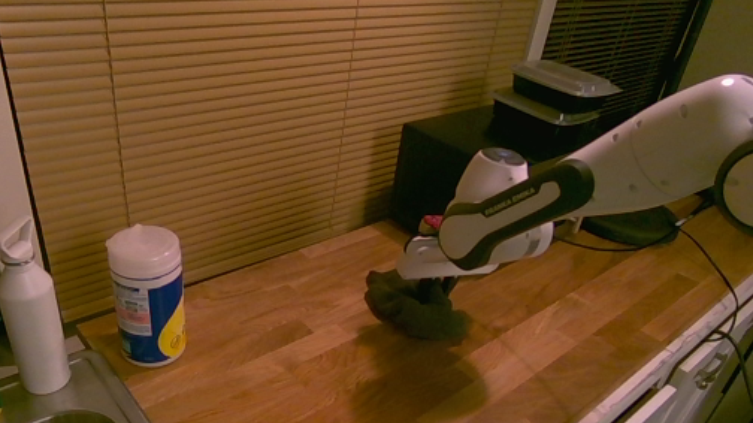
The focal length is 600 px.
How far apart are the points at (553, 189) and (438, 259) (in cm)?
32.5
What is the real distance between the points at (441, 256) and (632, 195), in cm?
37.7
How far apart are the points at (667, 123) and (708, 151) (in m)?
0.050
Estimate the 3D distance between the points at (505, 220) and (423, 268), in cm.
26.3
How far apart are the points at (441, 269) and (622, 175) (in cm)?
40.5
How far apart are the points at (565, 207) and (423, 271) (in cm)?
34.8
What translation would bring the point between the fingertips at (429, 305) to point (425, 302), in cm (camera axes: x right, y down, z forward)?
-1.4, -0.7, -2.7
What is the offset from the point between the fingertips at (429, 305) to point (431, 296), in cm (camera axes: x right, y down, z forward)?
-0.5, -1.9, -4.0
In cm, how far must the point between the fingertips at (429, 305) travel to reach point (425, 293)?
4.5
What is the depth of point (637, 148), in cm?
65.7
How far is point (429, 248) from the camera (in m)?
0.999
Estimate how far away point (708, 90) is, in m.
0.597
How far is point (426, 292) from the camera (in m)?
1.105
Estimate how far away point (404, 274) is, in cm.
102.9
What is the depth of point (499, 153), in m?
0.911
